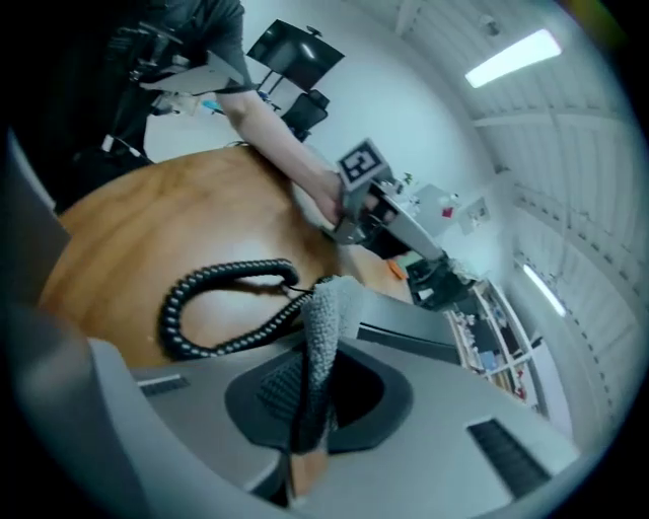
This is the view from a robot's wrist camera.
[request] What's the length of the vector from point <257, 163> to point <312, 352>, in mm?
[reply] approx 274 millimeters
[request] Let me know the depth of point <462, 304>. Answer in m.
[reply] Roughly 2.107 meters.
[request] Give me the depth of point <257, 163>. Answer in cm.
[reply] I'd estimate 22.0 centimeters.
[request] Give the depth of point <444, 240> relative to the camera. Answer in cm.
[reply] Maybe 220.6 centimeters.
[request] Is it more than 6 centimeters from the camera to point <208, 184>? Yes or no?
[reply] yes
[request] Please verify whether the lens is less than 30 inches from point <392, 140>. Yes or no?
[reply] no
